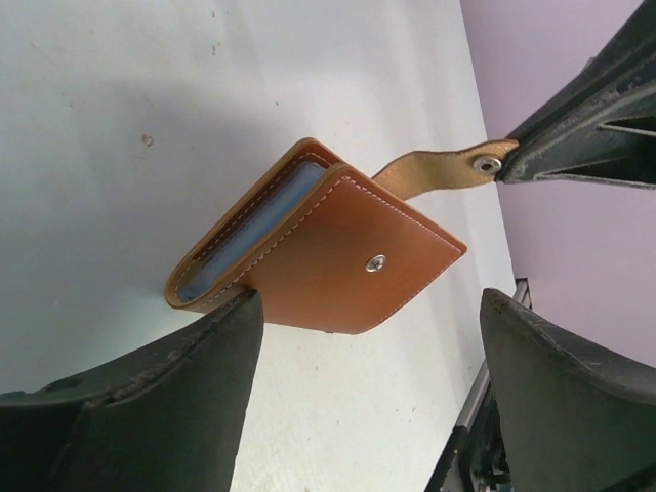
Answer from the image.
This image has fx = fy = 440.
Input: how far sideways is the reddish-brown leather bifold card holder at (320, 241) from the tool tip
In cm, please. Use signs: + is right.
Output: -1.6
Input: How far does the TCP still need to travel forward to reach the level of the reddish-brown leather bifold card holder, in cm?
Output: 1.2
